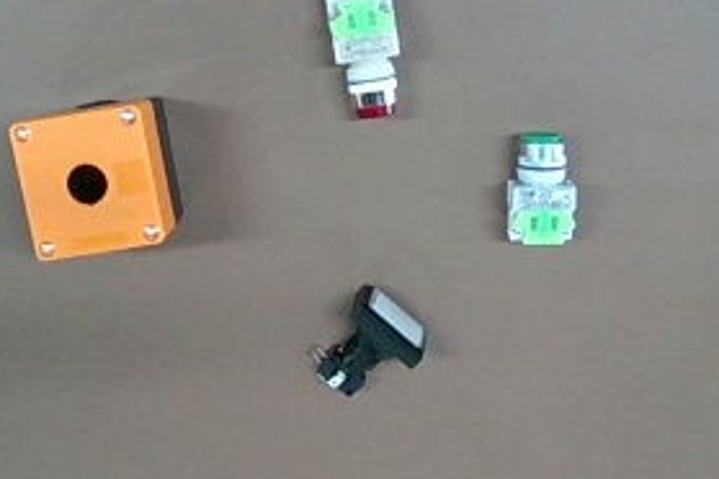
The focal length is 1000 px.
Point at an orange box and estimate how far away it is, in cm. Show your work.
Pixel: (94, 163)
Edges: (23, 194), (172, 165)
Size in pixels = sqrt((172 - 23)^2 + (194 - 165)^2) = 152 px
Actual size: about 8.0 cm
Distance = focal length * actual size / size in pixels = 1000 * 8.0 / 152 = 52.6 cm
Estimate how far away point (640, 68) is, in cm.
59.7
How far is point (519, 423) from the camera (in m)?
0.632
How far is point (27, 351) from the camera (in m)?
0.614
